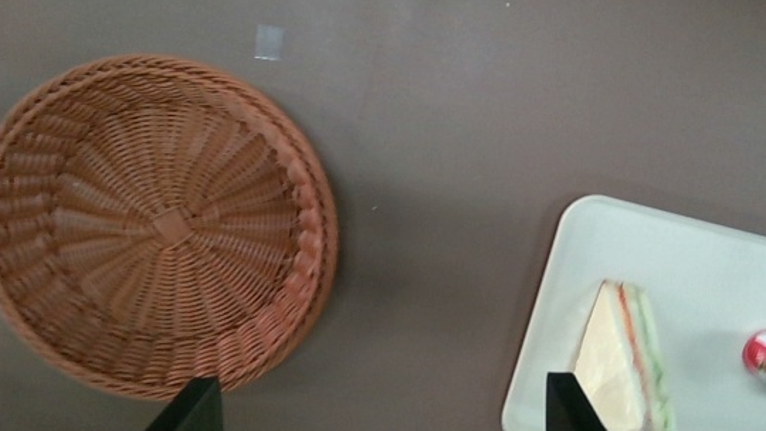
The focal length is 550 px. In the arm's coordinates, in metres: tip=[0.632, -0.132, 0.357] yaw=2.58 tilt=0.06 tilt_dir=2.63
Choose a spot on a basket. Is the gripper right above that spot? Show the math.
Basket: pixel (155, 224)
Where the gripper would land: (382, 175)
Error right in the picture ≈ -0.205 m
Error up in the picture ≈ -0.038 m
Picture right, in the arm's axes = (cos(yaw), sin(yaw)) = (cos(2.58), sin(2.58)) = (-0.846, 0.533)
Picture up, in the arm's axes = (-sin(yaw), cos(yaw)) = (-0.533, -0.846)
Move = error right · picture right + error up · picture up = -0.205 · (-0.846, 0.533) + (-0.038) · (-0.533, -0.846) = (0.194, -0.077) m
New position = tip + move = (0.632, -0.132) + (0.194, -0.077) = (0.826, -0.209) m
Length of the move = √(0.194² + (-0.077)²) = 0.209 m
Lined up (within 0.02 m)? 0.209 ≥ 0.02, so no
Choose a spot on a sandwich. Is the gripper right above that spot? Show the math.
Sandwich: pixel (629, 359)
Where the gripper would land: (382, 175)
Error right in the picture ≈ 0.216 m
Error up in the picture ≈ -0.159 m
Picture right, in the arm's axes = (cos(yaw), sin(yaw)) = (cos(2.58), sin(2.58)) = (-0.846, 0.533)
Picture up, in the arm's axes = (-sin(yaw), cos(yaw)) = (-0.533, -0.846)
Move = error right · picture right + error up · picture up = 0.216 · (-0.846, 0.533) + (-0.159) · (-0.533, -0.846) = (-0.098, 0.250) m
New position = tip + move = (0.632, -0.132) + (-0.098, 0.250) = (0.534, 0.118) m
Length of the move = √((-0.098)² + 0.250²) = 0.269 m
Lined up (within 0.02 m)? 0.269 ≥ 0.02, so no
